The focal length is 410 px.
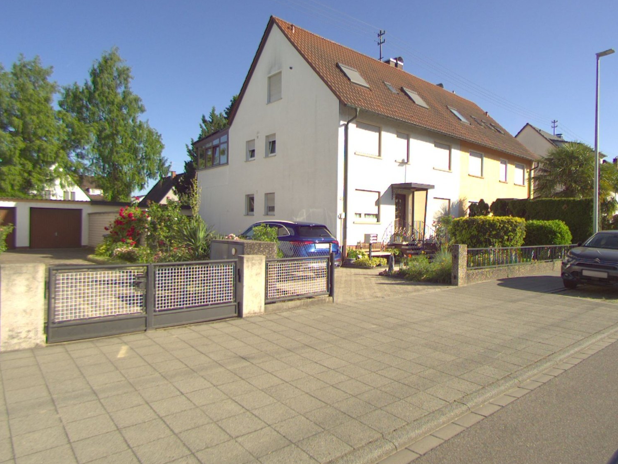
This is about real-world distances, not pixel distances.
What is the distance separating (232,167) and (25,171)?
924 inches

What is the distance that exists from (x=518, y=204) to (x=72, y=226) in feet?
77.4

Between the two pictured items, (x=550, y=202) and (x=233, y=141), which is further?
(x=233, y=141)

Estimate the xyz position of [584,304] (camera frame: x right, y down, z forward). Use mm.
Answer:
(5495, 1387, 8070)

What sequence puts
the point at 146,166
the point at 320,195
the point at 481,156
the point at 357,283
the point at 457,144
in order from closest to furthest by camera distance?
the point at 357,283
the point at 320,195
the point at 457,144
the point at 481,156
the point at 146,166

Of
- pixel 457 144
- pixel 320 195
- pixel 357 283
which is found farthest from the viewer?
pixel 457 144

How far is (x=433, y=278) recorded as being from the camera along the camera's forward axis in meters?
11.2

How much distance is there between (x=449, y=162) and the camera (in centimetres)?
2099

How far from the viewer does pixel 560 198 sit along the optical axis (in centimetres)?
1817

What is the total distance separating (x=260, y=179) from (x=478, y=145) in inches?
485

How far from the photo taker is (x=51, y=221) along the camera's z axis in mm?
22506

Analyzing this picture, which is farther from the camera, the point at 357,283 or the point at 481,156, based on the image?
the point at 481,156

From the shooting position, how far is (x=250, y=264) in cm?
644

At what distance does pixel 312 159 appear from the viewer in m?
17.1

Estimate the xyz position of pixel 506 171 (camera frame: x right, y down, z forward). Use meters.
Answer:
(12.16, -3.61, 25.02)

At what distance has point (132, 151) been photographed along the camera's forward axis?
4084 centimetres

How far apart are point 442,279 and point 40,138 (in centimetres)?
3650

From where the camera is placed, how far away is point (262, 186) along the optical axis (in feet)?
65.3

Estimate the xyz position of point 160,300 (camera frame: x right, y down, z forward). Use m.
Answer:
(-2.74, 1.22, 7.64)

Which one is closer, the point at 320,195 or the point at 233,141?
the point at 320,195

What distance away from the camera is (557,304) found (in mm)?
7949

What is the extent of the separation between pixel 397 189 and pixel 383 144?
2.02 metres

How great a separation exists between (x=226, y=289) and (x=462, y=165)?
18.5 m
